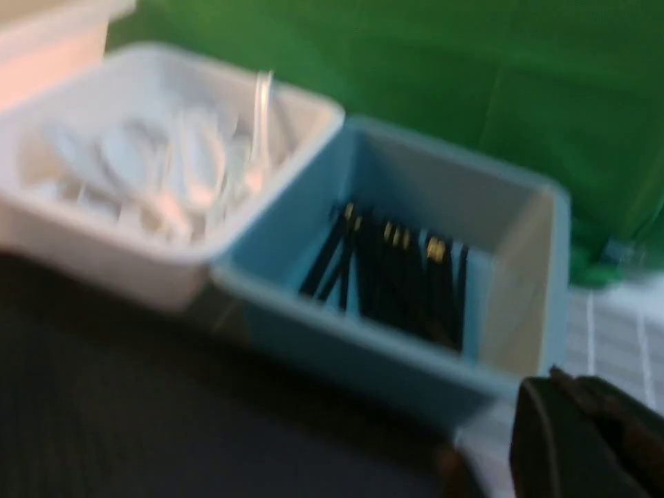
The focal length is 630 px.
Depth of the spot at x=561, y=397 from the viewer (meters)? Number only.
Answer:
0.100
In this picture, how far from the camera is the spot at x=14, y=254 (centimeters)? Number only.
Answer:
47.5
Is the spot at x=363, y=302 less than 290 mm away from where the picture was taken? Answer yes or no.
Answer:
No.
